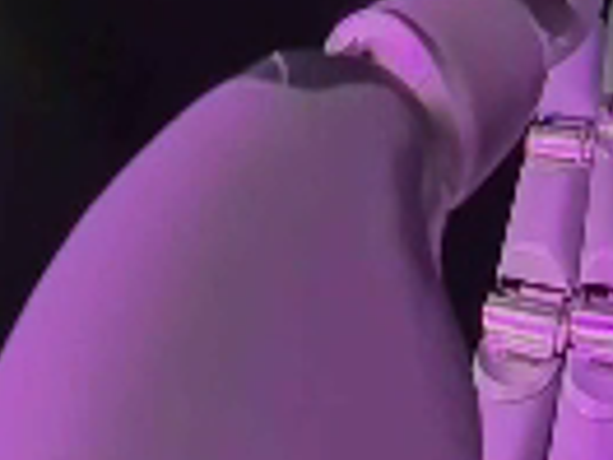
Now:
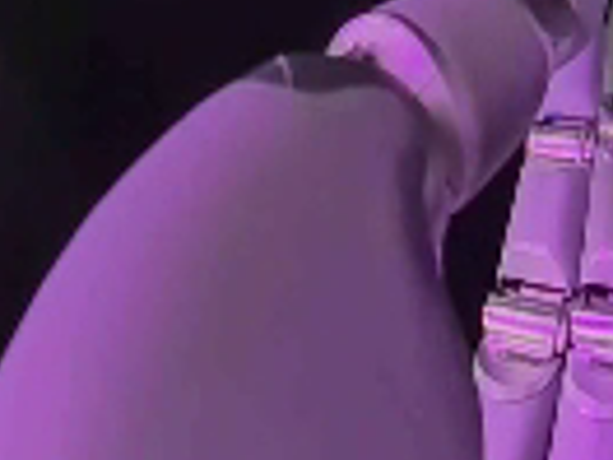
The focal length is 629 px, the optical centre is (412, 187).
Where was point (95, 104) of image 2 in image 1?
[115, 90]
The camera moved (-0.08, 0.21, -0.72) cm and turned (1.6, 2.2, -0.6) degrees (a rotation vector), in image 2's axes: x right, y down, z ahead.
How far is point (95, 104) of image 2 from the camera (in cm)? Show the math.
Same point in image 1: (115, 90)
Lens distortion: too large to triangulate
Depth ≈ 62.9 cm
